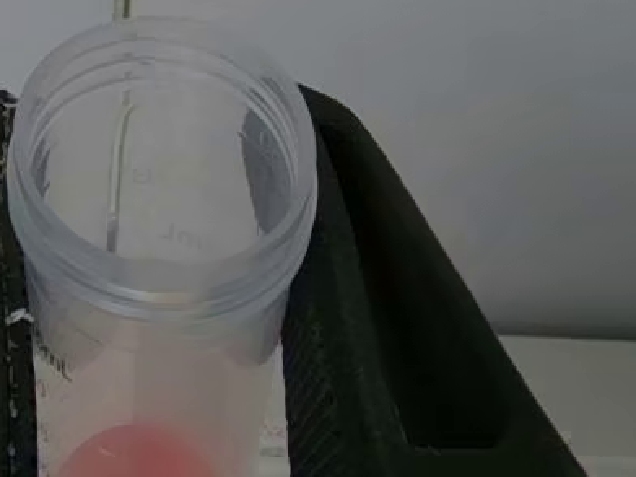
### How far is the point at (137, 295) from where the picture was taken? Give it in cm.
Roughly 9.0 cm.

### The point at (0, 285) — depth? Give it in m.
Roughly 0.087 m.

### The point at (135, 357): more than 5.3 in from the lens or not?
No.

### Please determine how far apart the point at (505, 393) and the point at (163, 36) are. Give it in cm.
Roughly 4.8 cm.

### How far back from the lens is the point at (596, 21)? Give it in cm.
Roughly 33.0 cm.

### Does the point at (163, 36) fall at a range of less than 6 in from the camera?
Yes.

